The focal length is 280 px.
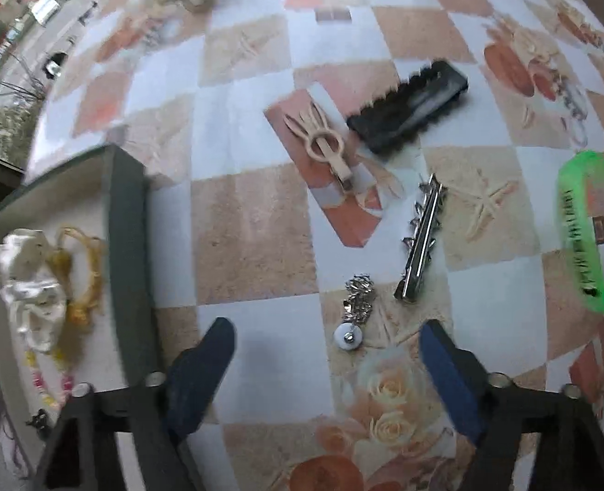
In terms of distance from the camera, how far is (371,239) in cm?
13.3

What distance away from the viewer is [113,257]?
112mm

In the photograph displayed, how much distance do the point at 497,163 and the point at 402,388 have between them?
0.134 m

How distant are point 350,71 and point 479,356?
0.582ft

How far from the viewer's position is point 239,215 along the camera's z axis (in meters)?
0.142

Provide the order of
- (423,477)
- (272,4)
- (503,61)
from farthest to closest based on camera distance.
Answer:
(272,4) > (503,61) > (423,477)

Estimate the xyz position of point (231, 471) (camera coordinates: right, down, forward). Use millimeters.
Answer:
(-44, 131, 123)

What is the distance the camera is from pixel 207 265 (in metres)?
0.140

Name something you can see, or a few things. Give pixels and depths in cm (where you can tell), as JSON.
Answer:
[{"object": "black clip", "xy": [408, 106], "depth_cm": 13.4}, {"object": "spiky silver clip", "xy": [422, 237], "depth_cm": 12.5}, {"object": "green tray", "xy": [131, 253], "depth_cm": 12.8}, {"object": "beige clip", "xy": [325, 147], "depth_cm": 13.9}, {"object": "bangle", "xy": [585, 245]}, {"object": "white dotted bow", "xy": [34, 291]}]

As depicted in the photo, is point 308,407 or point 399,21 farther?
point 399,21

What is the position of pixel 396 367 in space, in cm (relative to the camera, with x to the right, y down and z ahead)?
(4.5, 5.9, 12.3)

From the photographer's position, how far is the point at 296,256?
13.6 cm

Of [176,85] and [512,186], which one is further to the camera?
[176,85]

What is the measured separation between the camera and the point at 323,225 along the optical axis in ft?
0.448

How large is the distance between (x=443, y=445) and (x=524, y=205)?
0.143m

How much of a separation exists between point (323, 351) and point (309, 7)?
9.17 inches

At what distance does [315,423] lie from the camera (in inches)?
4.86

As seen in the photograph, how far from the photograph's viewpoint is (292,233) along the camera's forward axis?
138 mm
